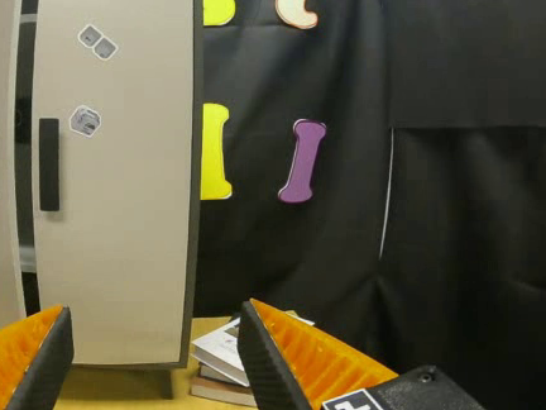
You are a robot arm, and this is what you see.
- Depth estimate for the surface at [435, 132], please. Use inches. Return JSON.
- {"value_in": 43.5}
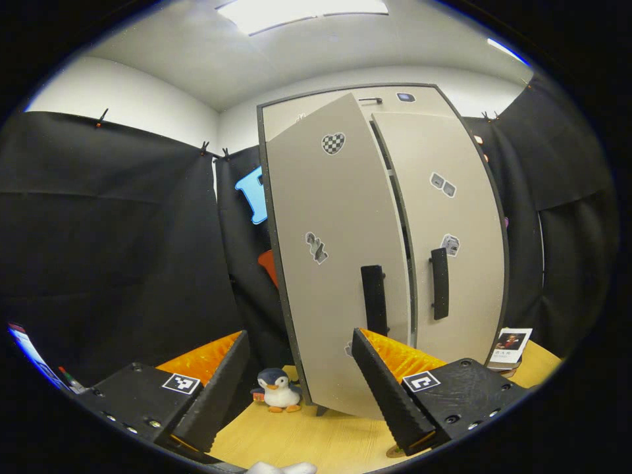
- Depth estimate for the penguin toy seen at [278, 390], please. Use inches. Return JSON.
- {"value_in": 19.7}
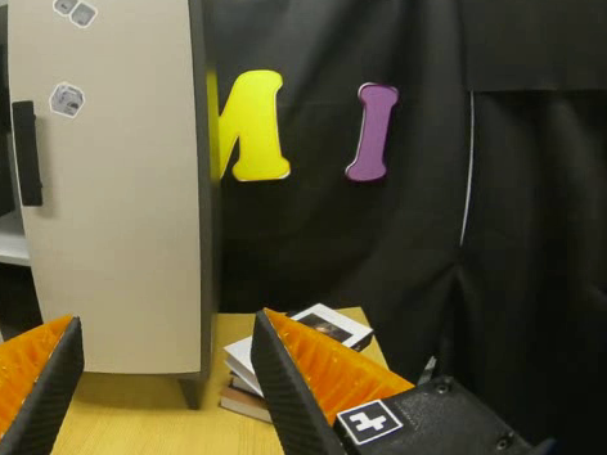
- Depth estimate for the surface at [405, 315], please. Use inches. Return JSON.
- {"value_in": 46.4}
